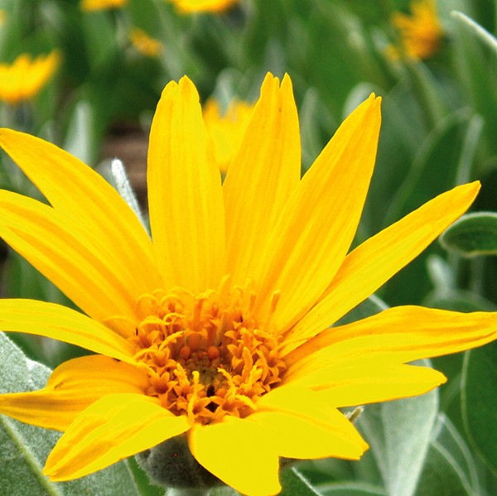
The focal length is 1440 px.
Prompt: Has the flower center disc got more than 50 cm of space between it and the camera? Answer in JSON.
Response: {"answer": false}

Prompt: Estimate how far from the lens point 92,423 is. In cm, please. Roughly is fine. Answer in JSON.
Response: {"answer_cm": 18}

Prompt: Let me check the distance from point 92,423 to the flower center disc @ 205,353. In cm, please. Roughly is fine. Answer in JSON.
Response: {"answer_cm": 4}

